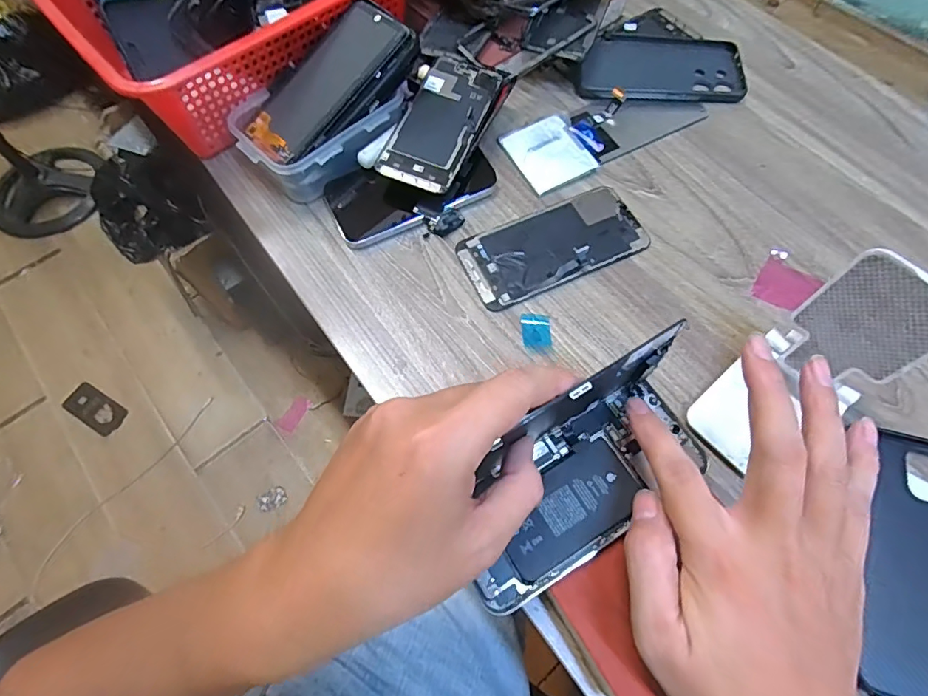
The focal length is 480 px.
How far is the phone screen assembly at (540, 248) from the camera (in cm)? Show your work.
Endpoints: (470, 282), (632, 213)
Actual size ≈ 15.0 cm
Apparent size = sqrt((632 - 470)^2 + (282 - 213)^2) = 176 px
Depth = focal length * actual size / apparent size = 480 * 15.0 / 176 = 40.9 cm
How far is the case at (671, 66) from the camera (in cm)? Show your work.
Endpoints: (578, 67), (745, 75)
Actual size ≈ 17.2 cm
Apparent size = sqrt((745 - 578)^2 + (75 - 67)^2) = 167 px
Depth = focal length * actual size / apparent size = 480 * 17.2 / 167 = 49.4 cm
